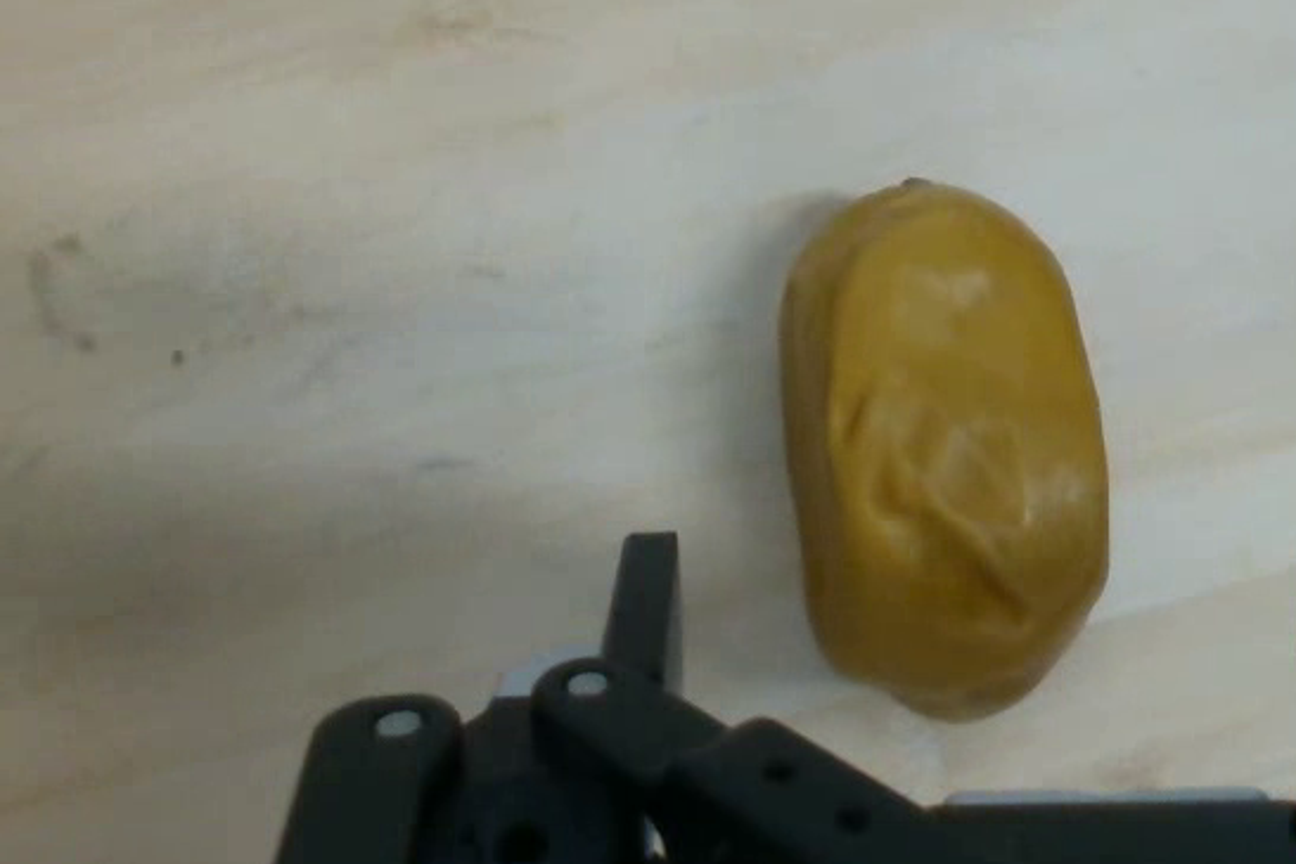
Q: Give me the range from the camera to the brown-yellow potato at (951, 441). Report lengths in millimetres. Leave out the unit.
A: 204
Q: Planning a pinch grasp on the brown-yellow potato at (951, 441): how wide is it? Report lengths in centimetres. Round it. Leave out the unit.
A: 5
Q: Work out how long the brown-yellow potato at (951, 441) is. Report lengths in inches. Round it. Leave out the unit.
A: 3
